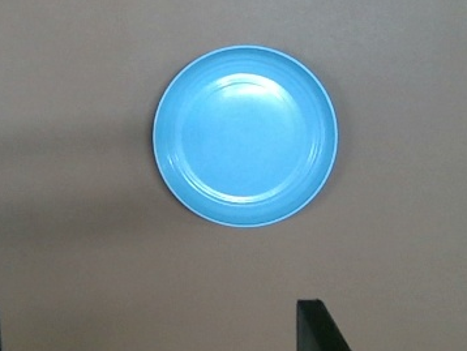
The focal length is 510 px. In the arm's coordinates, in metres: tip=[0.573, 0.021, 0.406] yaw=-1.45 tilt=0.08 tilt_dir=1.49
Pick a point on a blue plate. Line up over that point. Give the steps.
Blue plate: at (245, 122)
Going straight down, the gripper lands at: (198, 142)
Offset right in the image: about 0.052 m
Offset up in the image: about 0.021 m
Image right, in the arm's axes = (cos(yaw), sin(yaw)) = (cos(-1.45), sin(-1.45)) = (0.121, -0.993)
Image up, in the arm's axes = (-sin(yaw), cos(yaw)) = (0.993, 0.121)
Move = offset right * image right + offset up * image up = 0.052 * (0.121, -0.993) + 0.021 * (0.993, 0.121) = (0.027, -0.049) m
Target = tip + move = (0.573, 0.021) + (0.027, -0.049) = (0.600, -0.028) m
Distance to move = sqrt(0.027^2 + (-0.049)^2) = 0.056 m
Already lined up (within 0.02 m)? 0.056 >= 0.02, so no
